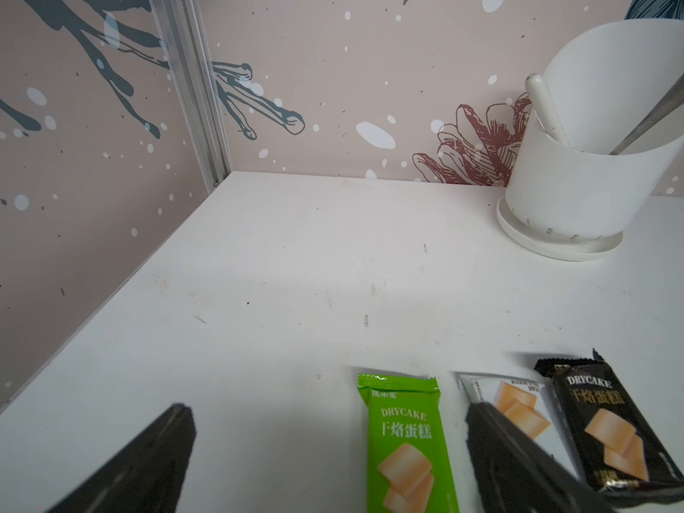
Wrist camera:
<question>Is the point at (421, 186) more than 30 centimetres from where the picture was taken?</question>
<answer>Yes.</answer>
